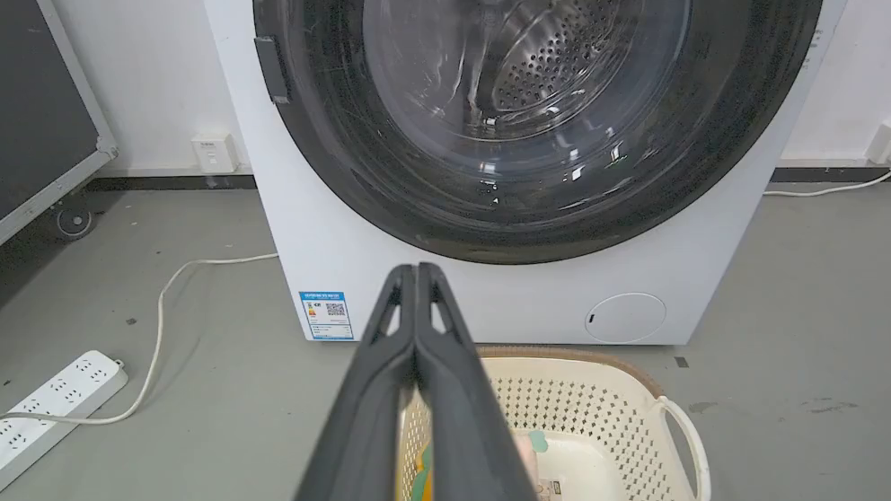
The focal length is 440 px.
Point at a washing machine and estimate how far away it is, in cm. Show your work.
Location: (516, 99)
Edges: (240, 141), (786, 141)
Apparent span = 786 - 240 = 546 px
True span ≈ 59.8 cm
Depth = focal length * true span / apparent span = 440 * 59.8 / 546 = 48.2 cm
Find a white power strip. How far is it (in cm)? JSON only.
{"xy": [18, 440], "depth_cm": 60.7}
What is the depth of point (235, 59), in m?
0.438
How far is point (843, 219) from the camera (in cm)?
93.9
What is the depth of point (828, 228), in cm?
92.0
